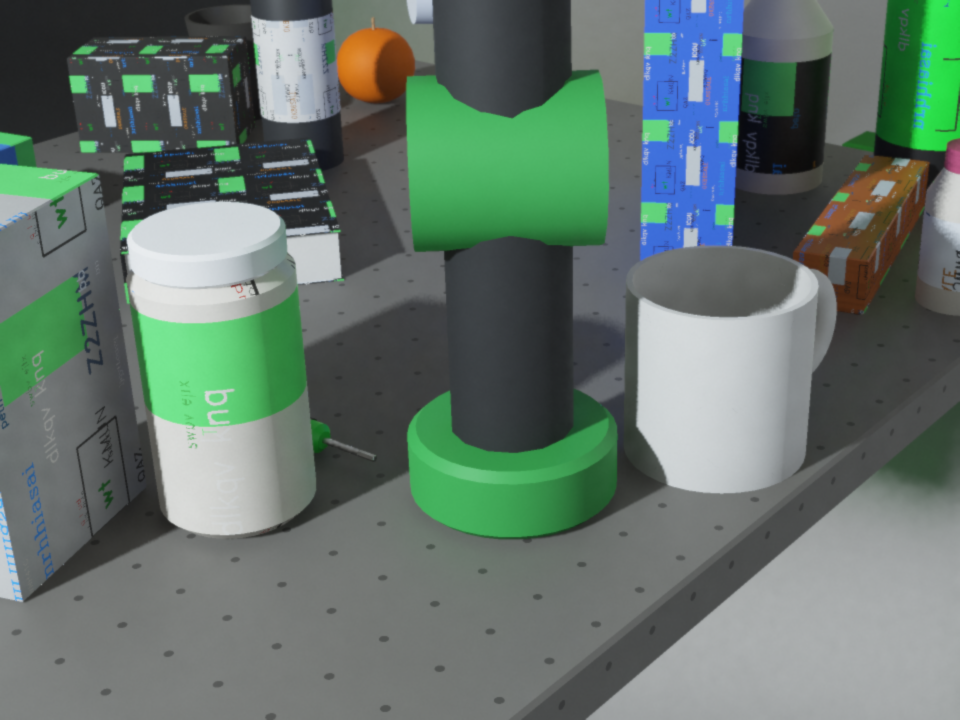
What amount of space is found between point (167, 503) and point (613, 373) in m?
0.259

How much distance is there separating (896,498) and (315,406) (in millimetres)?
1511

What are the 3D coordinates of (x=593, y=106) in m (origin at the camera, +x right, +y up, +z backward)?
(0.045, 0.101, -0.588)

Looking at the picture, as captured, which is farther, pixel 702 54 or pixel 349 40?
pixel 349 40

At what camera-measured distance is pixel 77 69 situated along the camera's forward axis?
114.1 cm

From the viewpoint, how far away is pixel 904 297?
87.2 centimetres

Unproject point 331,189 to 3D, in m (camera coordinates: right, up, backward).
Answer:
(-0.109, 0.125, -1.075)

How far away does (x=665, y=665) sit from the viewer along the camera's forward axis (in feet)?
5.850

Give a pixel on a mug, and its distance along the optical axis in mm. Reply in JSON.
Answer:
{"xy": [722, 370], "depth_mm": 653}

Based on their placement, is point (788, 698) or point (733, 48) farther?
point (788, 698)

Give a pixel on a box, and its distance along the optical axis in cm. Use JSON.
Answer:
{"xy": [161, 93], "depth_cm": 114.4}

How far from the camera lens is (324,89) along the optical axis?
3.576 feet

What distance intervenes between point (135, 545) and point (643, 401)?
24.0cm

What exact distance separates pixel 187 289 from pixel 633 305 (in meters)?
0.202

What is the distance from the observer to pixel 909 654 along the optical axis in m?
1.788

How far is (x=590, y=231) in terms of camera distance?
60.4cm

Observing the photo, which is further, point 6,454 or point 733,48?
point 733,48

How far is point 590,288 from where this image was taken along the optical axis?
0.898 m

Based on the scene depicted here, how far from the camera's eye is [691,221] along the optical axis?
2.863 ft
